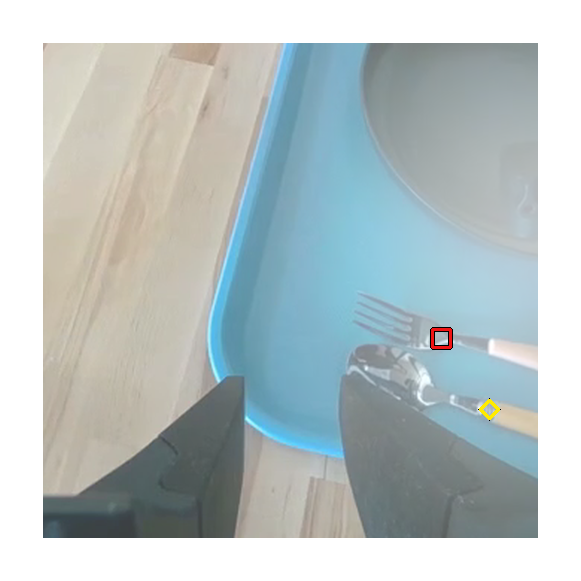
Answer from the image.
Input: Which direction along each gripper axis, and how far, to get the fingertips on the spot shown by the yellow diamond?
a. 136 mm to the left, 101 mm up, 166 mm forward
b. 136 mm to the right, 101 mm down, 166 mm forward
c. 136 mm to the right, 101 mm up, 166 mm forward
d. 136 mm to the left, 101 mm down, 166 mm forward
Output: b. 136 mm to the right, 101 mm down, 166 mm forward
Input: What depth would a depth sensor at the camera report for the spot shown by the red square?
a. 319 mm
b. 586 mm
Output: a. 319 mm
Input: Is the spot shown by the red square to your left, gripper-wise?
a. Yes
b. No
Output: b. No
